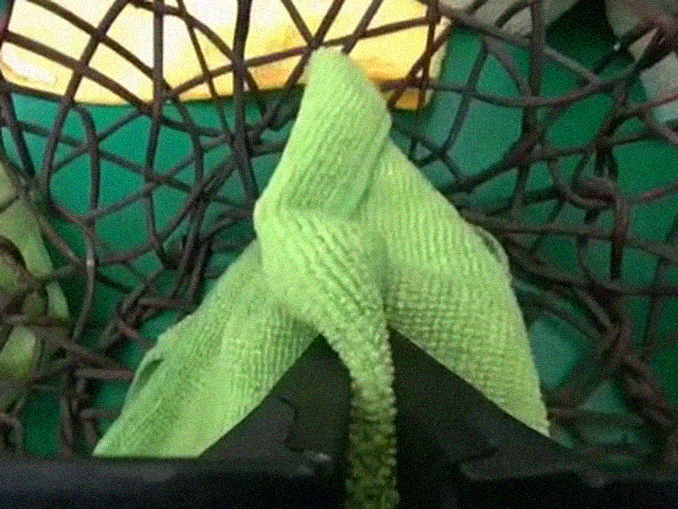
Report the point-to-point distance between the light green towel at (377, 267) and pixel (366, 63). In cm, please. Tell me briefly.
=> Approximately 14.6 cm.
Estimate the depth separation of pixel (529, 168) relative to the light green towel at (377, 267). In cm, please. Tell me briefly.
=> The gap is 11.6 cm.
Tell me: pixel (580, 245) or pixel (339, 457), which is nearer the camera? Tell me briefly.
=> Closer: pixel (339, 457)
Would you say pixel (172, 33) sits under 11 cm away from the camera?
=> No
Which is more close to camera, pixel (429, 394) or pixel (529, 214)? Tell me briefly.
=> Looks like pixel (429, 394).
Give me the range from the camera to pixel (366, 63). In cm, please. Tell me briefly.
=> Roughly 22.1 cm.
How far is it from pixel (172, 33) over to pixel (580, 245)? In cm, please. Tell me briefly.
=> 19.7 cm or so.
